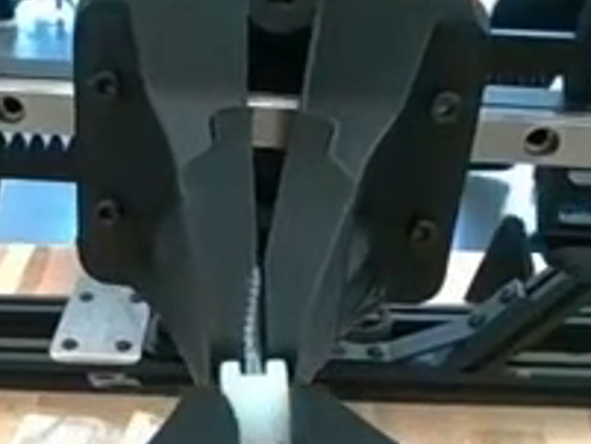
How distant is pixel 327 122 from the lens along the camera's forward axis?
0.150m

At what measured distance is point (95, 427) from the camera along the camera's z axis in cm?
48.2

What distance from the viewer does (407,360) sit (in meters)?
0.519

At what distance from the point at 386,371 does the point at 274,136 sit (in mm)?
363

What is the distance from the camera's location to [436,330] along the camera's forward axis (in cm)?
53.3

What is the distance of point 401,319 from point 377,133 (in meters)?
0.415

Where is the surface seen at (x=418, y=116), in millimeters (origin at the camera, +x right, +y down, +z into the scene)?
(20, -18, 168)

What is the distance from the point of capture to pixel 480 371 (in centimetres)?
52.0

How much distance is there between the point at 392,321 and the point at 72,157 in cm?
38.3

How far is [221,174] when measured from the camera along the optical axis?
13.5cm

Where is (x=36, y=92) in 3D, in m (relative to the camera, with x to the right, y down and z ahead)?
(-0.049, -0.024, 0.177)

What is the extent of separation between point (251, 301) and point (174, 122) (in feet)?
0.126

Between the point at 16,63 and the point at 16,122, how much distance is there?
0.041 feet

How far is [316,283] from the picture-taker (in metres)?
0.123

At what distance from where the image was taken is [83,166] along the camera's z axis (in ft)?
0.564

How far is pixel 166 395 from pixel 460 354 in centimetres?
15.9

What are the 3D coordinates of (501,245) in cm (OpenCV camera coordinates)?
(11.8, 1.5, 57.9)

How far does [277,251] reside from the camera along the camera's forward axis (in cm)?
12.5
